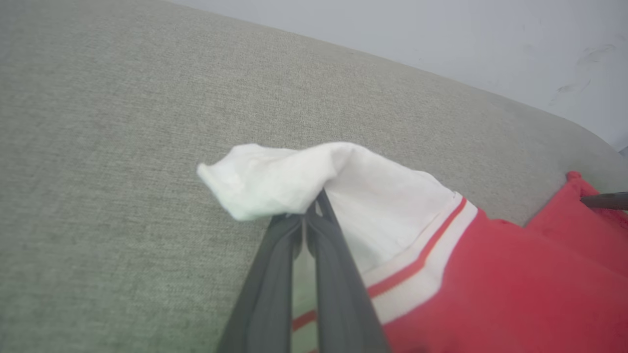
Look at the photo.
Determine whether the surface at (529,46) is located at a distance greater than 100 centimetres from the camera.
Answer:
No.
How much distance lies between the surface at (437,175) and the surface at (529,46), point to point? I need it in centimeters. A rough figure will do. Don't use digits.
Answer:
Fifty-nine centimetres.
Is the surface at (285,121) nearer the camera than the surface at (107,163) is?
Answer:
No.
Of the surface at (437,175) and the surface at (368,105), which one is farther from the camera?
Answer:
The surface at (368,105).
